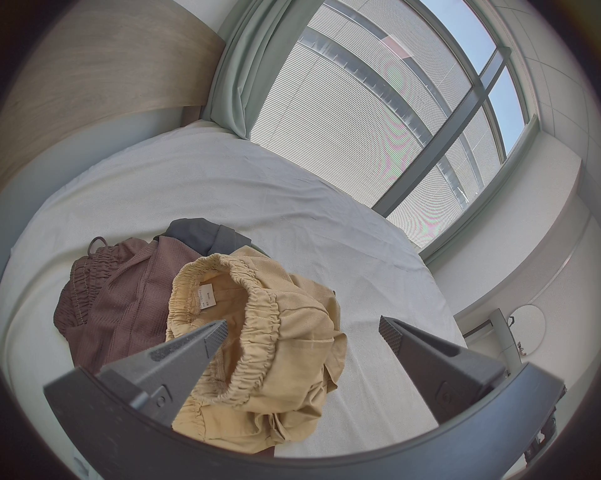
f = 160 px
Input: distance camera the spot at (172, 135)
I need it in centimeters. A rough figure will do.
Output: About 46 centimeters from the camera.
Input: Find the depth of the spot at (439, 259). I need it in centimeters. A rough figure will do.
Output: It's 163 centimeters away.
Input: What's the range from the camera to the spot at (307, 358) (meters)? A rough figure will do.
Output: 0.12 meters.
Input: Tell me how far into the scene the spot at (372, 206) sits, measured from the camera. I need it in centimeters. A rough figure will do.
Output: Somewhere near 150 centimeters.
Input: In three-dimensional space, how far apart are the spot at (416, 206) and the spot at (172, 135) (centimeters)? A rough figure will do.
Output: About 189 centimeters apart.
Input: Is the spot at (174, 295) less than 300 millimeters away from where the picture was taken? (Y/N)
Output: Y
